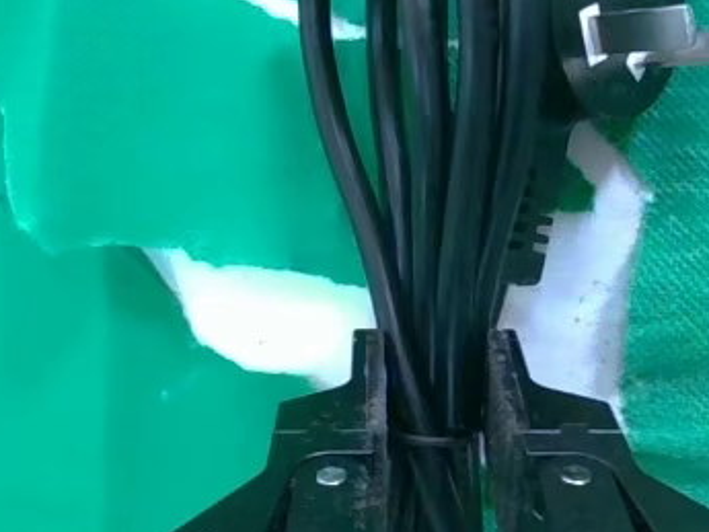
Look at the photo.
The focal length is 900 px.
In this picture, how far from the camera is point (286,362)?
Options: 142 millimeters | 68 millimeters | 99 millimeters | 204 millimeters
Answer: 204 millimeters
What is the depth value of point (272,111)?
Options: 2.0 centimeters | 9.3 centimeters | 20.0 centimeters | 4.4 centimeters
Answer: 20.0 centimeters
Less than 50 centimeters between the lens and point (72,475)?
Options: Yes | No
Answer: Yes
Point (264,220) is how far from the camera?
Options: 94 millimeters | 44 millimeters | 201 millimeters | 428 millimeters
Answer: 201 millimeters
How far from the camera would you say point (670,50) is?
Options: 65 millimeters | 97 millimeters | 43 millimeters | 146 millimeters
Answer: 146 millimeters
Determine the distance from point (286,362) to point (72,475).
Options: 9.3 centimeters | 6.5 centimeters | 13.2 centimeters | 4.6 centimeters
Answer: 6.5 centimeters
